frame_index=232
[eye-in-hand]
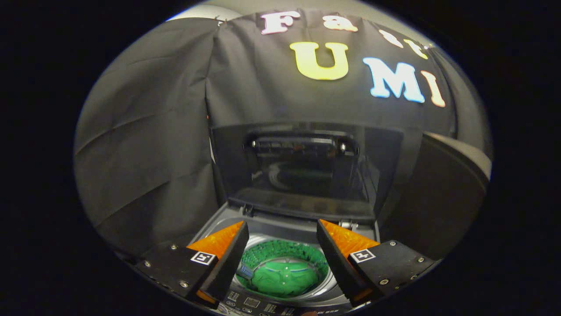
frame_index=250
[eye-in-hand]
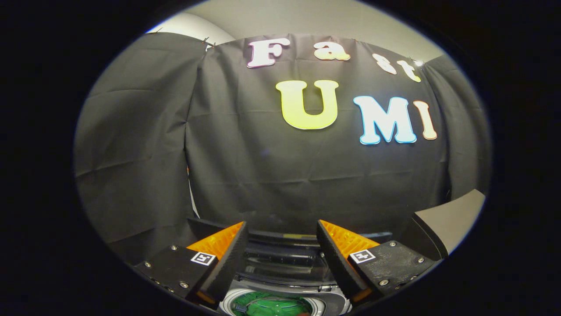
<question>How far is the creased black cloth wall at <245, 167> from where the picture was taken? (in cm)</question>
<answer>I'd estimate 67.4 cm.</answer>
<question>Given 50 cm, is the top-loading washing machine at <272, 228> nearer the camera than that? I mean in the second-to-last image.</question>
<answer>Yes</answer>
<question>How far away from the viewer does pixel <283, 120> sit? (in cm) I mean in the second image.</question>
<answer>I'd say 67.5 cm.</answer>
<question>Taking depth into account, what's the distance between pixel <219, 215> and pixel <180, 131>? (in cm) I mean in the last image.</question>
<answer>About 52.5 cm, straight-line.</answer>
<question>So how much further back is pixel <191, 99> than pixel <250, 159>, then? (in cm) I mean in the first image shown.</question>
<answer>That's about 24.0 cm.</answer>
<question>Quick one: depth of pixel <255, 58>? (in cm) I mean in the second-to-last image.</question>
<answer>Approximately 55.6 cm.</answer>
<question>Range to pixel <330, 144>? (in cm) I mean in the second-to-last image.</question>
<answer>22.9 cm from the camera.</answer>
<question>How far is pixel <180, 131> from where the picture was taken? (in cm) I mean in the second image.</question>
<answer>That's 55.0 cm.</answer>
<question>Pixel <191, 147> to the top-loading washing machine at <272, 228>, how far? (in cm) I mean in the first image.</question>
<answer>roughly 57.5 cm</answer>
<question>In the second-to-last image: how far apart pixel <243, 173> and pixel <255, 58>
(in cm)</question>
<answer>roughly 71.8 cm</answer>
